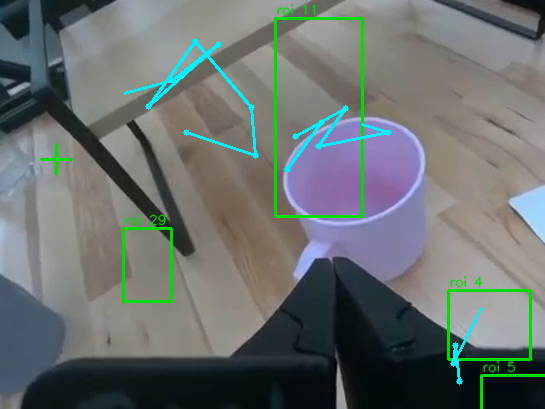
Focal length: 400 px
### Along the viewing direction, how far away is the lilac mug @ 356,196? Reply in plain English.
Along the camera's viewing axis, the lilac mug @ 356,196 is 30.4 cm out.

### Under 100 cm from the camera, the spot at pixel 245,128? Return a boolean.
true

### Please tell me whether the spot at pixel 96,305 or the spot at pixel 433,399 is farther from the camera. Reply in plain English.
In this photo, of the spot at pixel 96,305 and the spot at pixel 433,399, the more distant one is the spot at pixel 96,305.

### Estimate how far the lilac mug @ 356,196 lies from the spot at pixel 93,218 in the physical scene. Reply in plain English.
The vector from the spot at pixel 93,218 to the lilac mug @ 356,196 has a length of 28.9 cm.

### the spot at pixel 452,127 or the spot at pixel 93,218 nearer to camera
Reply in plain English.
In the comparison between the spot at pixel 452,127 and the spot at pixel 93,218, the closer to the camera is the spot at pixel 452,127.

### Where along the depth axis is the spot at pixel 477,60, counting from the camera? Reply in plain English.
The camera is separated from the spot at pixel 477,60 by 39.3 cm.

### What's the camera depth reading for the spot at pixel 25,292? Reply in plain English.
By my estimate, the spot at pixel 25,292 is 33.0 cm from the camera.

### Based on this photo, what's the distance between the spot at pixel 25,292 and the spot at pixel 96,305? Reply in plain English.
distance from the spot at pixel 25,292 to the spot at pixel 96,305 is roughly 5.7 cm

